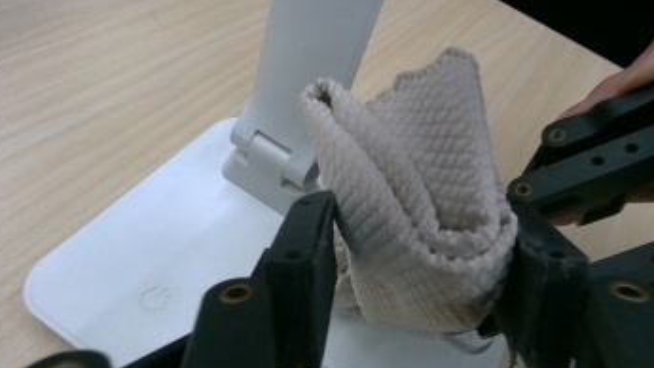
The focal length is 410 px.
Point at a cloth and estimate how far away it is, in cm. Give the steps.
Position in the image: (417, 202)
Edge pixels: (339, 212), (499, 181)
Span in the image = sqrt((499 - 339)**2 + (212 - 181)**2) = 163 px
True span ~ 3.7 cm
Distance = focal length * true span / span in the image = 410 * 3.7 / 163 = 9.3 cm
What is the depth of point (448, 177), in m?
0.088
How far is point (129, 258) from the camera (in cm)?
15.9
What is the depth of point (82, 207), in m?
0.182
